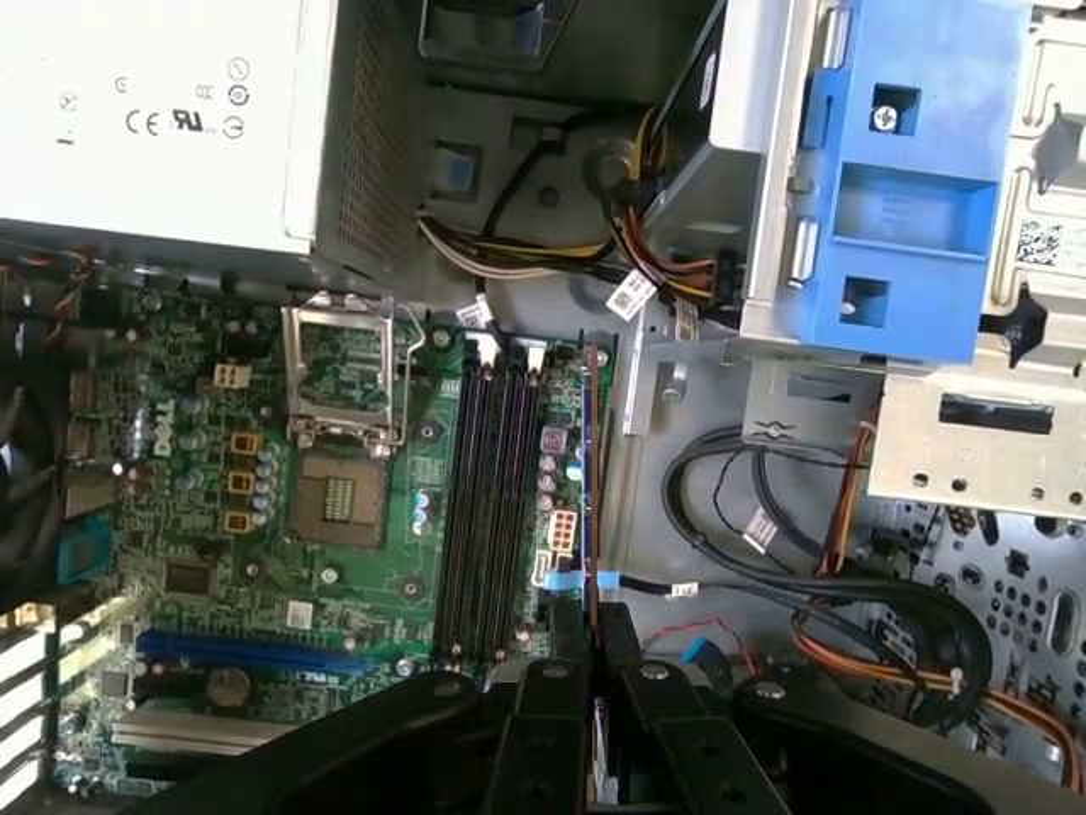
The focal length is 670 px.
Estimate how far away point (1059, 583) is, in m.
0.23
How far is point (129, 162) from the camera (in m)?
0.16
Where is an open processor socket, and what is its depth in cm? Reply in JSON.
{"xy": [341, 427], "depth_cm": 30.2}
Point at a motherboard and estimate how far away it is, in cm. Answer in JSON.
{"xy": [257, 493], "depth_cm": 30.8}
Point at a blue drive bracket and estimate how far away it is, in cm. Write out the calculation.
Location: (900, 189)
Endpoints: (801, 154), (1001, 187)
Span in pixels = √((1001 - 801)² + (187 - 154)²) = 203 px
True span ≈ 4.5 cm
Depth = focal length × true span / span in pixels = 670 × 4.5 / 203 = 14.9 cm
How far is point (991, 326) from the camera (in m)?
0.17
